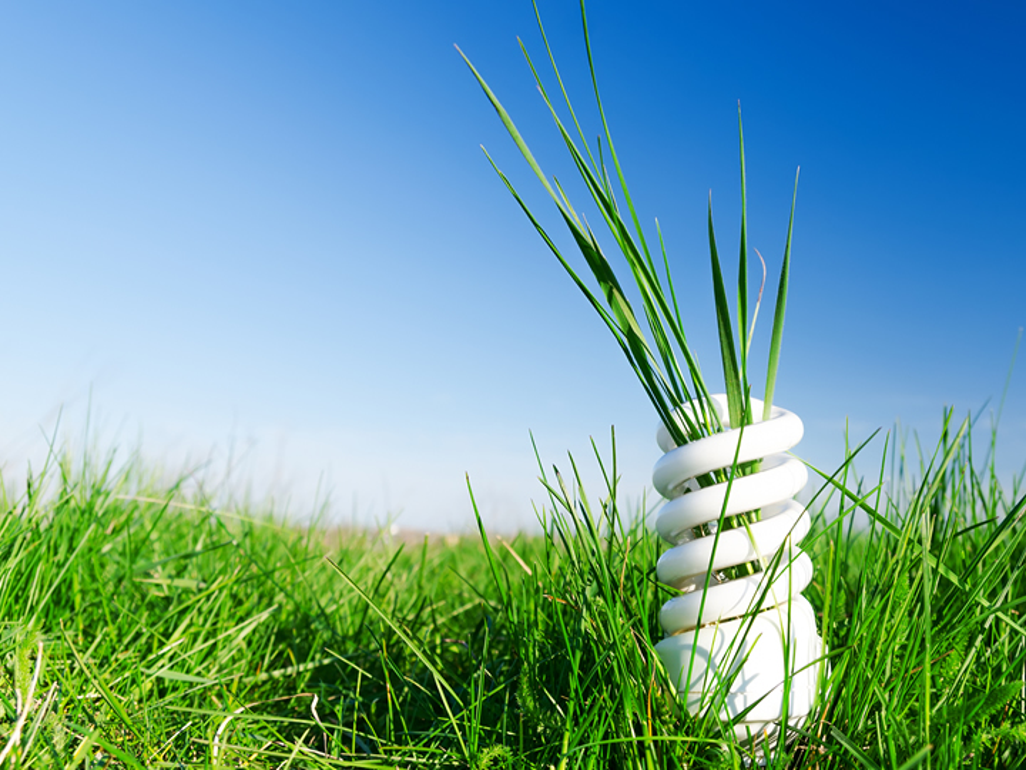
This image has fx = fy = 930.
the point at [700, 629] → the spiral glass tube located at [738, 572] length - 2.3 cm
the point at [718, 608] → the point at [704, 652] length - 1.3 cm
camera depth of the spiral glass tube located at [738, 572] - 28.3 cm
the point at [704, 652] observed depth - 26.7 cm
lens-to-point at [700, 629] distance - 27.1 cm
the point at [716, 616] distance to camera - 27.0 cm
